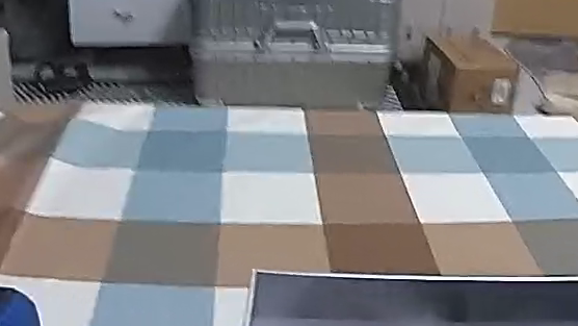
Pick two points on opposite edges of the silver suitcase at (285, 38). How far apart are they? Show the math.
Real size ≈ 47.3 cm
Edges: (193, 33), (395, 44)
Size in pixels = √((395 - 193)² + (44 - 33)²) = 202 px
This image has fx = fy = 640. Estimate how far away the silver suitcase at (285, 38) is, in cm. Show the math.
Depth = focal length · real size / size in pixels = 640 · 47.3 / 202 = 149.9 cm
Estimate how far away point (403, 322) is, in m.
0.263
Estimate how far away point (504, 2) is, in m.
2.257
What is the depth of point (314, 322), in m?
0.262
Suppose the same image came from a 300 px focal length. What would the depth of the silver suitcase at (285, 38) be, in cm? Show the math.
Depth = focal length · real size / size in pixels = 300 · 47.3 / 202 = 70.2 cm
